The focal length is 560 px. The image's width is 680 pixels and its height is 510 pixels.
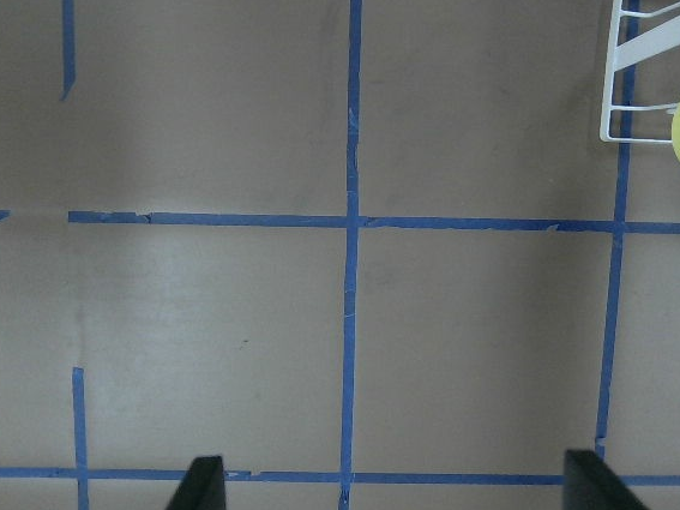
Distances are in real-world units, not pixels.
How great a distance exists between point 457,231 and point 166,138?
26.6 cm

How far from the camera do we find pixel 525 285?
1.632ft

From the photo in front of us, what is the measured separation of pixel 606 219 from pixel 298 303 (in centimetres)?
28.4

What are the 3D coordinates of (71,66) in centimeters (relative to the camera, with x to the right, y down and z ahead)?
(-22.8, -16.0, 47.8)

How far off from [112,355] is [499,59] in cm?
42.9

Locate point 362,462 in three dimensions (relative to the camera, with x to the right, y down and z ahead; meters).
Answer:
(0.021, 0.193, 0.516)

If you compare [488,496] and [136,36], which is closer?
[136,36]

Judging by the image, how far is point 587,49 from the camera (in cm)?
47.5

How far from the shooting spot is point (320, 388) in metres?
0.509

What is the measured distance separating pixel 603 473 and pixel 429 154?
38.4 centimetres

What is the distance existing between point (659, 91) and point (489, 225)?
0.184 meters

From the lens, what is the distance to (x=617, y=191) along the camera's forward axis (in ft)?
1.601

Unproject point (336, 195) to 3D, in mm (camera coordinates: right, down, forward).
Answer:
(-3, -52, 489)

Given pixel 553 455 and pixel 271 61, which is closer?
pixel 271 61

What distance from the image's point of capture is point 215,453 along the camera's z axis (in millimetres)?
516

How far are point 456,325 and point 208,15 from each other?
1.127 ft

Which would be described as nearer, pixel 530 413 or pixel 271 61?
pixel 271 61

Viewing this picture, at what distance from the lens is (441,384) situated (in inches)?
20.00

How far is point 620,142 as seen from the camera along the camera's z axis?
480 millimetres

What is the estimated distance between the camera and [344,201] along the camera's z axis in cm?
49.0

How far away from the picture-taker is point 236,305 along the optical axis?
1.642ft
